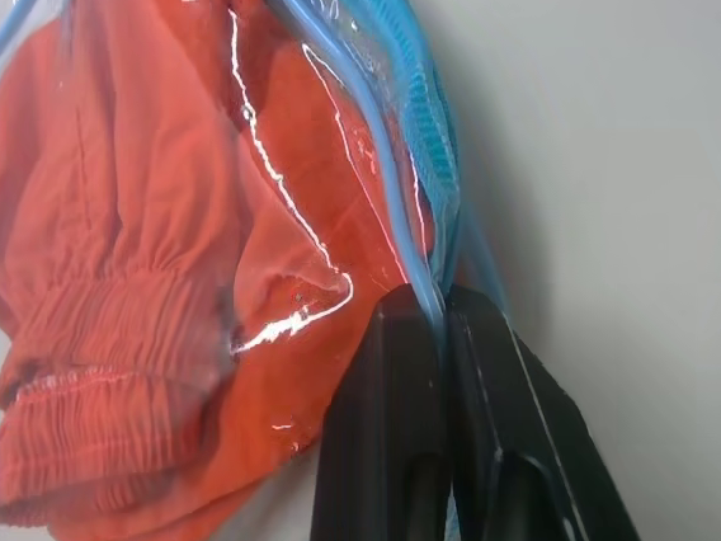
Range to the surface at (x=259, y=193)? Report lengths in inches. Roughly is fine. About 5 inches
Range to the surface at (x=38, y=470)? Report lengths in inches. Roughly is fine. About 5 inches
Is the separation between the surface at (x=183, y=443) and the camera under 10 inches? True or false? True
